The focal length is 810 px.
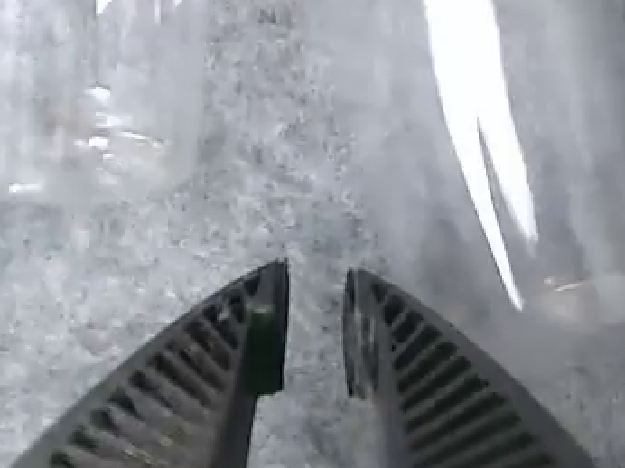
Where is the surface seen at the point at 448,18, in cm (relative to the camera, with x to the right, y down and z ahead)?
(2.6, -4.1, 15.2)

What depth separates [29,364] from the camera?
0.144m

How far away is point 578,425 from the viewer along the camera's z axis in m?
0.147

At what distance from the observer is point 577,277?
0.488ft

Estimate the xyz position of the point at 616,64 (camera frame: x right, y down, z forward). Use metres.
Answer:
(0.059, -0.033, 0.152)

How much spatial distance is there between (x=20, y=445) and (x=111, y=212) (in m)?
0.041

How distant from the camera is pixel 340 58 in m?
0.151

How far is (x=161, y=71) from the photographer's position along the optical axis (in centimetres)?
14.9

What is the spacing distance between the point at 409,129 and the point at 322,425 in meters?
0.055

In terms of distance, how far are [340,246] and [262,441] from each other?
3.6 centimetres

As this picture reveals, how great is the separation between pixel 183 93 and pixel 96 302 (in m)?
0.040

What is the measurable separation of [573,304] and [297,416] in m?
0.054

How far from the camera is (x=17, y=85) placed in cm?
14.9

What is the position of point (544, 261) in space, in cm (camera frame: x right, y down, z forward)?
(4.3, 0.5, 14.9)

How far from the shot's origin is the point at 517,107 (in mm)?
151

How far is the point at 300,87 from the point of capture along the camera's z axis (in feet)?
0.492

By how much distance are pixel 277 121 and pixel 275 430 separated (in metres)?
0.054

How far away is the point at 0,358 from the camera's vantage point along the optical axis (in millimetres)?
144
